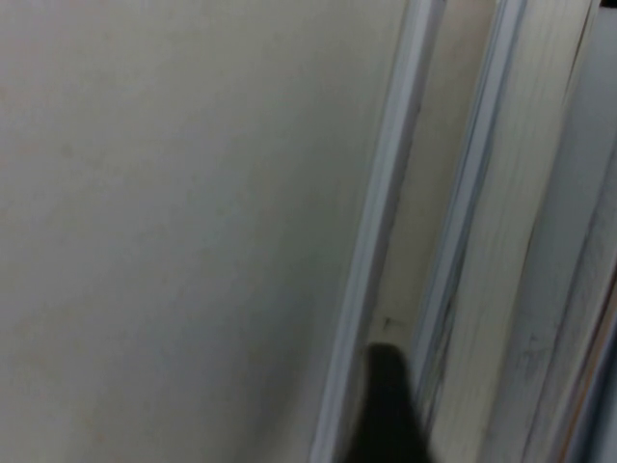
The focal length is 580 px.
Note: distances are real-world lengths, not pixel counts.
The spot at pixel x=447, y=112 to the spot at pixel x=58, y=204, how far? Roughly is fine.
109 mm
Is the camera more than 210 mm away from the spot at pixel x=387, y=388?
nope
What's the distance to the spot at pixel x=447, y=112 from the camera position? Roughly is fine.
149 mm
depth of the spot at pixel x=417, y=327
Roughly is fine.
158 mm
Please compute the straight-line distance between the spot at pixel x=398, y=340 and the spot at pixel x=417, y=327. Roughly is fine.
6 mm
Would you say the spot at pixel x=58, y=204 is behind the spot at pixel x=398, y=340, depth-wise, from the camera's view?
nope
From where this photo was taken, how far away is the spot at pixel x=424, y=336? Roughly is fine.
158 mm
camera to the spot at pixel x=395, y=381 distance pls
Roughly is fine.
94 mm
